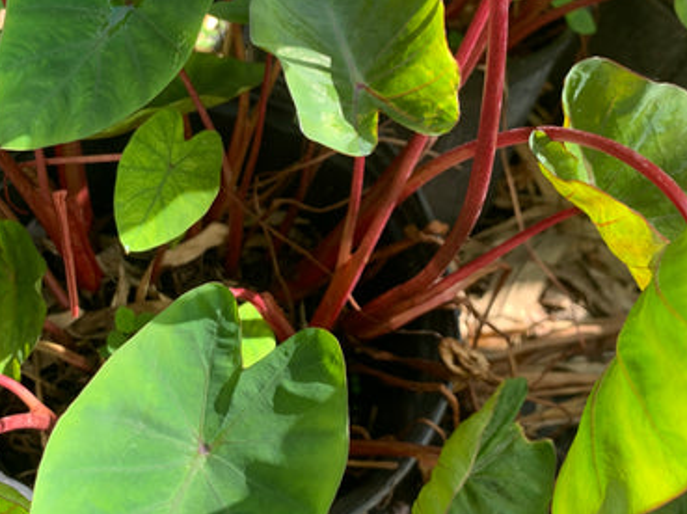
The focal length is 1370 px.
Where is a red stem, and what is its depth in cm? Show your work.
Pixel: (444, 287)
Edges: (354, 334), (576, 211)
Span in pixels = √((576 - 354)² + (334 - 211)²) = 254 px
Real span ≈ 14.6 cm
Depth = focal length × real span / span in pixels = 1370 × 14.6 / 254 = 78.7 cm
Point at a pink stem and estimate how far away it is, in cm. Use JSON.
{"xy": [626, 161], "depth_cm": 57.2}
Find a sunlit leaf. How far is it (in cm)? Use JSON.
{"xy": [350, 30], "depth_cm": 64.7}
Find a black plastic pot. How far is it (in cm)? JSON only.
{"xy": [363, 365], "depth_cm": 83.1}
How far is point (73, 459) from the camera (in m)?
0.573
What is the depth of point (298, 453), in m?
0.603
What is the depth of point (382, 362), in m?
0.849
